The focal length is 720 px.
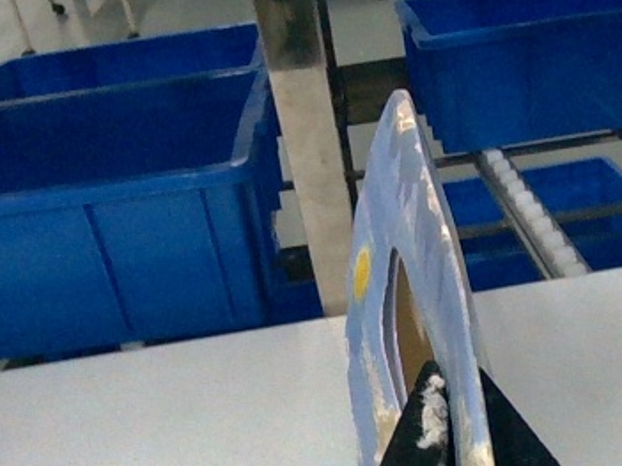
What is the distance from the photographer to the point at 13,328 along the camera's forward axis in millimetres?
681

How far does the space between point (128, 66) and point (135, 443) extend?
0.846 meters

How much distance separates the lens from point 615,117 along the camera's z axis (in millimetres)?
960

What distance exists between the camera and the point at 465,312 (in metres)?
0.089

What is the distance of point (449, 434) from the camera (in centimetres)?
8.4

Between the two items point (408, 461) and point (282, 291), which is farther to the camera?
point (282, 291)

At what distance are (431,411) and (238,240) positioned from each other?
56.1 centimetres

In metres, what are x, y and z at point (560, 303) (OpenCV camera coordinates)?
(0.201, 0.057, 0.557)

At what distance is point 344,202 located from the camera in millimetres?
527

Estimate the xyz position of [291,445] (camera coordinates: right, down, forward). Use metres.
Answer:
(-0.013, 0.150, 0.505)

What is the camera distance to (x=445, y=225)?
3.93 inches

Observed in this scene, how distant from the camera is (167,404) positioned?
555mm

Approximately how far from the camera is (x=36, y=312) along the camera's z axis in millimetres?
672

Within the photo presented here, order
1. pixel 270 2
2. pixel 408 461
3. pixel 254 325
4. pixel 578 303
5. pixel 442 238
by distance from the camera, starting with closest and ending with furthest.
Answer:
pixel 408 461 < pixel 442 238 < pixel 270 2 < pixel 578 303 < pixel 254 325

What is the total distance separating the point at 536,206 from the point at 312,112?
42.2cm

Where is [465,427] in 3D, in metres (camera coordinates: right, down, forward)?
(0.018, 0.023, 0.081)

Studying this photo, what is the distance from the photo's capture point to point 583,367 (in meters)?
0.505

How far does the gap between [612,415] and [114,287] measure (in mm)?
431

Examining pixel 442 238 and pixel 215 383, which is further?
pixel 215 383

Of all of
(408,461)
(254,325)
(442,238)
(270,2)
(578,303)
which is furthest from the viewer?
(254,325)

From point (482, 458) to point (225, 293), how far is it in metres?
0.592

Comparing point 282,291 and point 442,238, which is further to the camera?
point 282,291
